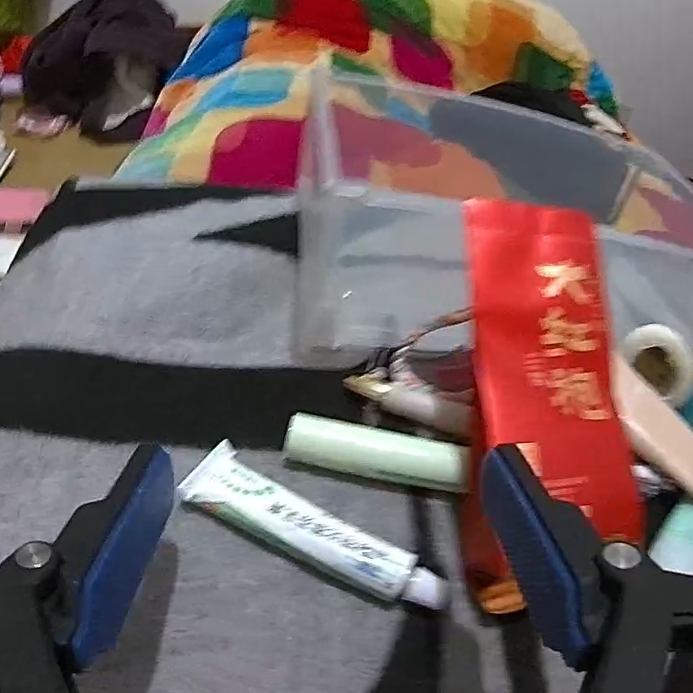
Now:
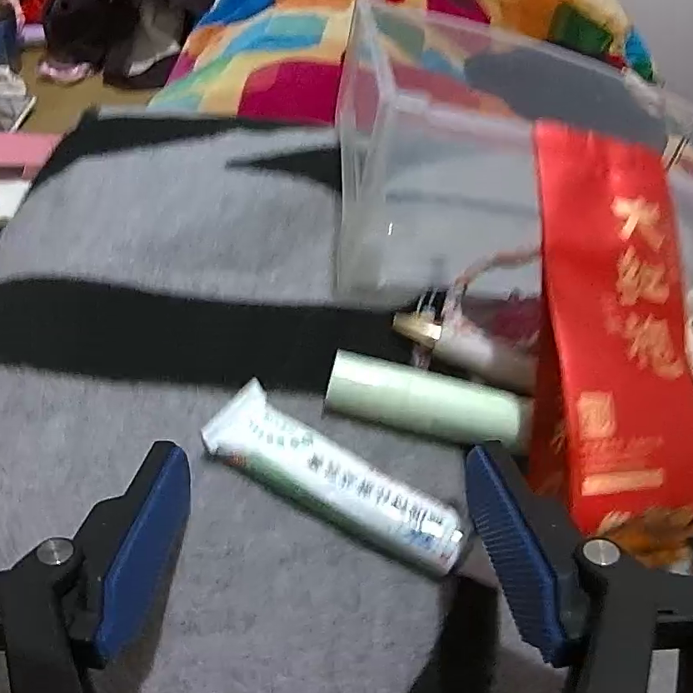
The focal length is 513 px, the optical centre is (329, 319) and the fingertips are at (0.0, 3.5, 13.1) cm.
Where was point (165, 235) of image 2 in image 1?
[141, 305]
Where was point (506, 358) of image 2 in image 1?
[448, 410]
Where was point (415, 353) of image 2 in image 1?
[365, 408]
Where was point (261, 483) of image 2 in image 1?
[231, 526]
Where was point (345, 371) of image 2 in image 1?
[301, 427]
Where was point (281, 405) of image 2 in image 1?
[247, 460]
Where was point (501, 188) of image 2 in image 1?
[449, 248]
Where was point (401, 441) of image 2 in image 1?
[353, 487]
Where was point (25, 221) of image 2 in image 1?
[12, 291]
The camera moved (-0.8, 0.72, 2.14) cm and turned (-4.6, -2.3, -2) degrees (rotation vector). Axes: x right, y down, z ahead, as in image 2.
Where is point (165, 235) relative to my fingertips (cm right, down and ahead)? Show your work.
Same point in image 1: (141, 305)
Lens distortion: too large to triangulate
Depth by eye ≈ 18.5 cm
Right of the camera ≈ -6.2 cm
Down from the camera ≈ -3.2 cm
From the fingertips = (right, down, depth) - fingertips = (-6.2, -3.2, 18.5) - (0.0, 3.5, 13.1) = (-6.2, -6.7, 5.4) cm
Would closing now pinch that exact spot? no
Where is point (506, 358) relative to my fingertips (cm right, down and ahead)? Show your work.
Same point in image 1: (448, 410)
Lens distortion: too large to triangulate
Depth by eye ≈ 16.2 cm
Right of the camera ≈ 5.8 cm
Down from the camera ≈ 1.3 cm
From the fingertips = (right, down, depth) - fingertips = (5.8, 1.3, 16.2) - (0.0, 3.5, 13.1) = (5.8, -2.2, 3.1) cm
Would closing now pinch that exact spot? no
